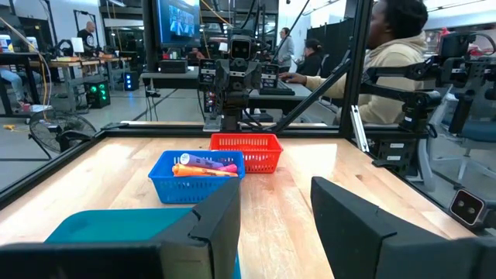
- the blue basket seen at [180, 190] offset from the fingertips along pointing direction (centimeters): 24.8
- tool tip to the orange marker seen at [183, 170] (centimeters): 32.2
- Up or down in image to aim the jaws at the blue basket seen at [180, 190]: down
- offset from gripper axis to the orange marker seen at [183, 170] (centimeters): 11.9 left, 12.8 down
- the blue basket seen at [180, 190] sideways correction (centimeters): 12.1 left
